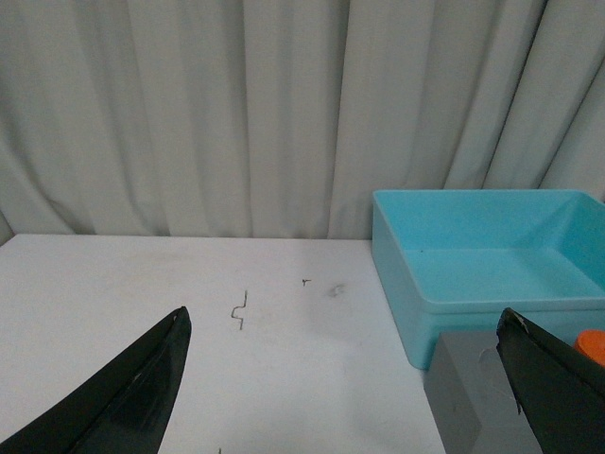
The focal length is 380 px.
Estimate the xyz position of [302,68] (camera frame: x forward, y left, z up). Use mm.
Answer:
(460, 0, 201)

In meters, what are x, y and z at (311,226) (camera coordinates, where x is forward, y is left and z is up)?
(0.607, -0.015, 0.010)

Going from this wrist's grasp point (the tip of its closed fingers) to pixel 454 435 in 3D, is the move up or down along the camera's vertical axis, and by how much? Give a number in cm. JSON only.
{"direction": "down", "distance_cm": 14.8}

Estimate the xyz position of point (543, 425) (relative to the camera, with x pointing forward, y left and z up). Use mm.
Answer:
(83, -54, -43)

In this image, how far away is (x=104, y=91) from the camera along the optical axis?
0.47 m

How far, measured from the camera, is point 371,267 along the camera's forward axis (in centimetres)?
55.5

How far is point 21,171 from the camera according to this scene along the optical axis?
0.54 metres

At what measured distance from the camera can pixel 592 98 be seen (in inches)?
19.33

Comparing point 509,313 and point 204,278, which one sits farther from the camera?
point 204,278

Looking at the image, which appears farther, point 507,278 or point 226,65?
point 507,278

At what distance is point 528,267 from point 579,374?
0.56m

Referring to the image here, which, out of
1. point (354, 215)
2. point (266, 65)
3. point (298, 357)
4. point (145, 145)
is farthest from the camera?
point (354, 215)

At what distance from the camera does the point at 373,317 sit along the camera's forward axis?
0.47 meters

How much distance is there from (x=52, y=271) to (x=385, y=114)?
1.694ft

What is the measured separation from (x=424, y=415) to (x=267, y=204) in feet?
1.15

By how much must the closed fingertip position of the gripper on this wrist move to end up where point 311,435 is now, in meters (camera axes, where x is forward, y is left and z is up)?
(0.242, 0.000, -0.164)

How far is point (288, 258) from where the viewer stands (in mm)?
573

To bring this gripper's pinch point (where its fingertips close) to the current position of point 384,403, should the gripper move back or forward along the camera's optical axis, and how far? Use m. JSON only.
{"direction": "forward", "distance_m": 0.269}

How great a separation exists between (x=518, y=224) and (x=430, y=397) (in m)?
0.34

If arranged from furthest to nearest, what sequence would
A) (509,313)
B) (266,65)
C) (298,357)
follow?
(266,65) > (298,357) > (509,313)

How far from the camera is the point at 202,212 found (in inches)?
23.04

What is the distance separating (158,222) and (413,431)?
47.1 cm

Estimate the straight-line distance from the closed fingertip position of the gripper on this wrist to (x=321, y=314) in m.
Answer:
0.38

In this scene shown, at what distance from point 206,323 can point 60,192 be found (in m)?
0.33

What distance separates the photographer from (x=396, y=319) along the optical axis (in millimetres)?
453

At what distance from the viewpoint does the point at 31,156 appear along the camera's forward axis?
21.24 inches

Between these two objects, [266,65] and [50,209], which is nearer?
[266,65]
